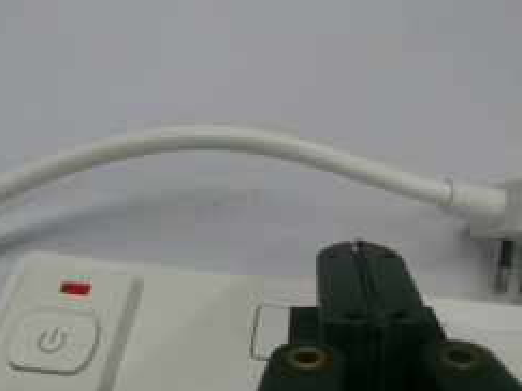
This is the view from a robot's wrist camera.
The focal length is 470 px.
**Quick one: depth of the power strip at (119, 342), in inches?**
4.1 inches

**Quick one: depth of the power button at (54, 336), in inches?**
4.1 inches

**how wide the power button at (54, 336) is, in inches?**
0.7 inches

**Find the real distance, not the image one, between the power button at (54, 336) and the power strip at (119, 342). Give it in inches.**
0.5 inches

